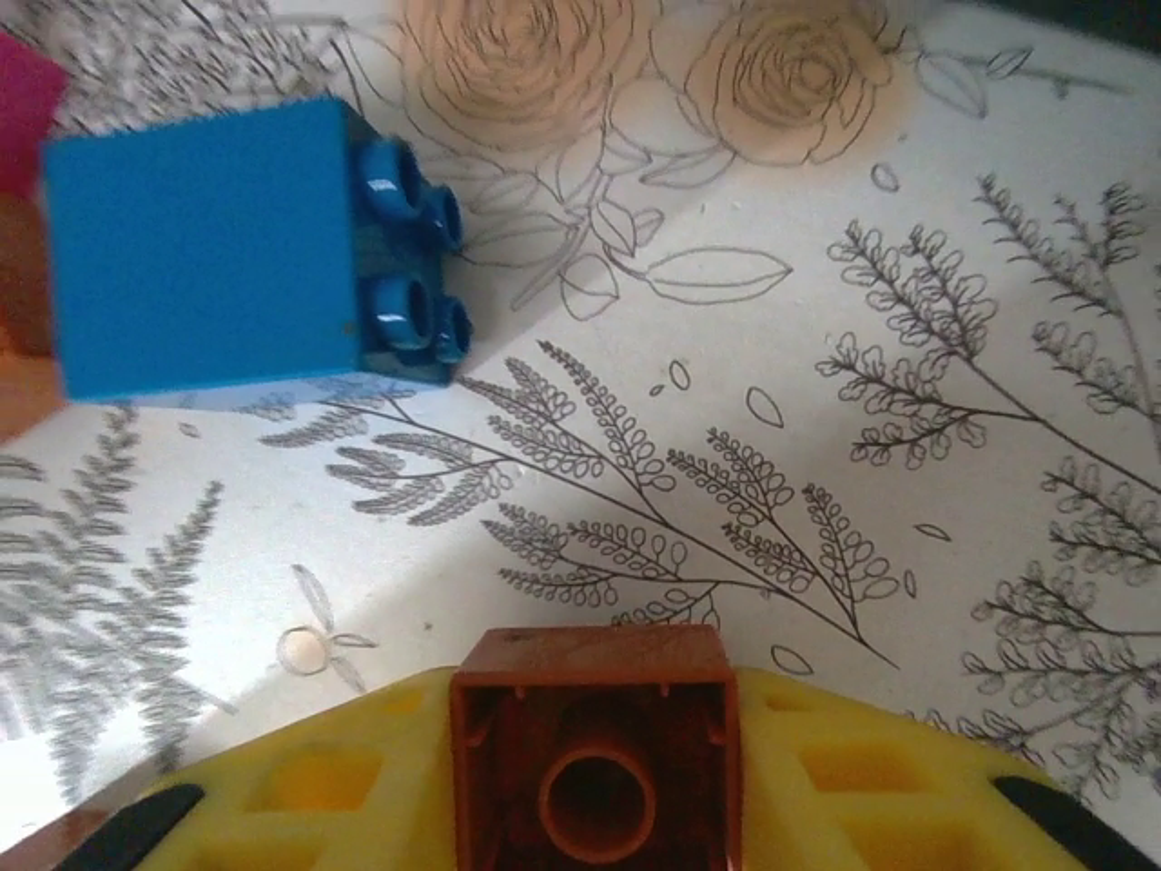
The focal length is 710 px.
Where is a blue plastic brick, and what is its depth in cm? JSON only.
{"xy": [200, 245], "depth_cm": 8.1}
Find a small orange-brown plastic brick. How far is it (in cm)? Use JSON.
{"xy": [594, 752], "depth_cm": 7.9}
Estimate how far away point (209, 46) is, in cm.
11.5
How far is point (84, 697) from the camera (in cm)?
11.9
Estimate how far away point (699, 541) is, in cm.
10.4
